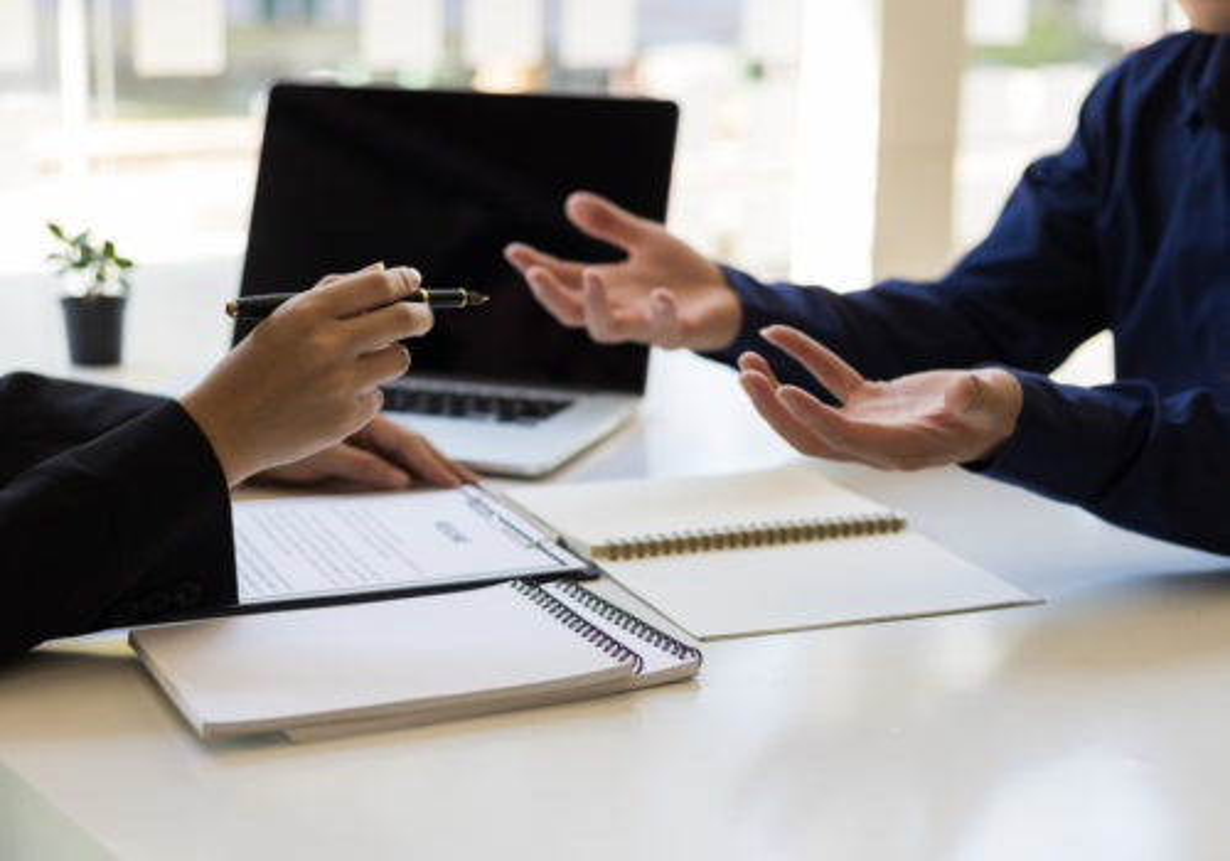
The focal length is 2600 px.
The segment joining the laptop at (461, 237) and the blank notebook page at (813, 586) has a length of 0.46 m.
The pen at (416, 296) appears at a camera distance of 1.13 m.
The depth of the laptop at (461, 237) is 1.56 m.
From the look of it, the blank notebook page at (813, 586) is 1.18 m from the camera.
Along the camera's viewing axis, the spiral notebook at (407, 660) is 1.06 m out.
Comparing point (38, 163) with the white paper document at (384, 544), the nearer to the camera is the white paper document at (384, 544).
Straight-line distance, the spiral notebook at (407, 660) to the pen at (416, 296): 0.17 m.
